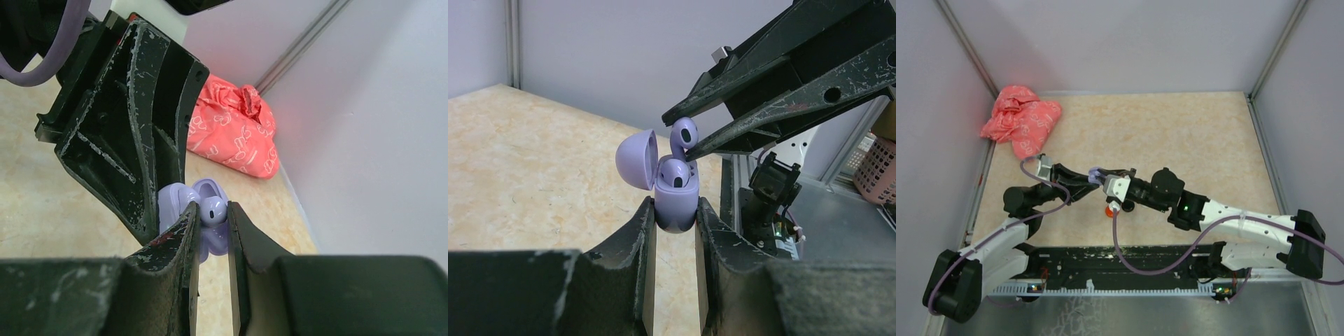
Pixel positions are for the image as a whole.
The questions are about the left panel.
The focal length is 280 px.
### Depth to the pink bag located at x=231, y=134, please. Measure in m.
It's 0.630 metres away.

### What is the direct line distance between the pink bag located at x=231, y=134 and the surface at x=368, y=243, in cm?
That's roughly 41.2 centimetres.

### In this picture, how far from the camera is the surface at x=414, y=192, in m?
That's 0.578 metres.

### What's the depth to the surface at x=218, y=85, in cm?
68.4 centimetres from the camera.

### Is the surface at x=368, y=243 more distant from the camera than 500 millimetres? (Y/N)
Y

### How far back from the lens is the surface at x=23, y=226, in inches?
I'd estimate 13.7 inches.

